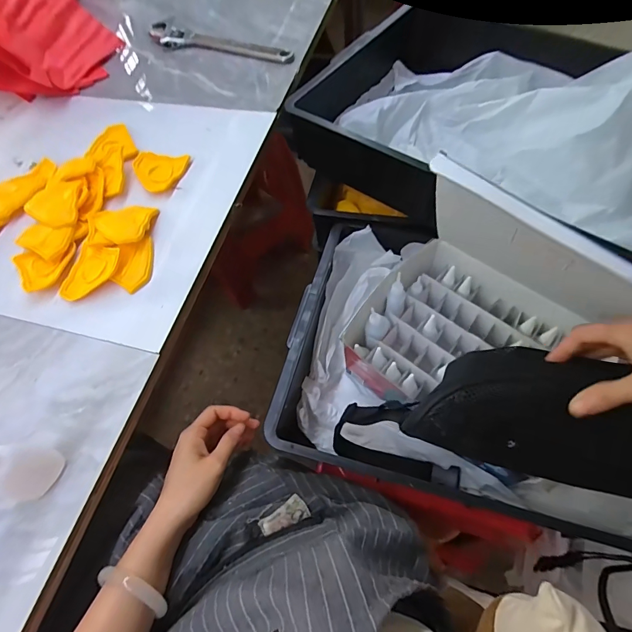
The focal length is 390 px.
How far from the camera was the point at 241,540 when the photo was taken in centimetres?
38.8

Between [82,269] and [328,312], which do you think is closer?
[82,269]

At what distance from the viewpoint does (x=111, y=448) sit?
1.209 feet

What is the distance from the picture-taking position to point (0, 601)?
316mm

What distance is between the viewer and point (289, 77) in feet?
2.092

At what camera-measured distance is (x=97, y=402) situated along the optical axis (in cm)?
39.1

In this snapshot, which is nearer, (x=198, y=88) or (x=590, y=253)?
(x=590, y=253)

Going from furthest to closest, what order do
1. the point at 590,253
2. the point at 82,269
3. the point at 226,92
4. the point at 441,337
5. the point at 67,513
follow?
the point at 226,92
the point at 441,337
the point at 82,269
the point at 67,513
the point at 590,253

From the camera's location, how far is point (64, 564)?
336 millimetres

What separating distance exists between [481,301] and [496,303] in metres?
0.021

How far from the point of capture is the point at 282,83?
2.073 ft

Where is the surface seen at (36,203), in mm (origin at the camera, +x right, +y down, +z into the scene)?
(-367, -147, 510)

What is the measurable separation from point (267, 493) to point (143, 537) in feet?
0.411

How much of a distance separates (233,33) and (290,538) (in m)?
0.800

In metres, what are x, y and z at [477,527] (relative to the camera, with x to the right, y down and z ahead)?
(0.226, 0.297, 0.545)

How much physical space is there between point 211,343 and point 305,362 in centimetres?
78.8

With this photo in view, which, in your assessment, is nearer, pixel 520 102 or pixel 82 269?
pixel 82 269

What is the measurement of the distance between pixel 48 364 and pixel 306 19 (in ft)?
2.289

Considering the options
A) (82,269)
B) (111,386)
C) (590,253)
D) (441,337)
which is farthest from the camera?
(441,337)

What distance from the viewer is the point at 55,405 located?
0.396 meters

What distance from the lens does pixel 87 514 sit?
0.353 meters

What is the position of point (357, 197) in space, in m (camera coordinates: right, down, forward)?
(0.073, -0.209, 0.689)

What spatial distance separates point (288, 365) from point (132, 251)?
23.2cm
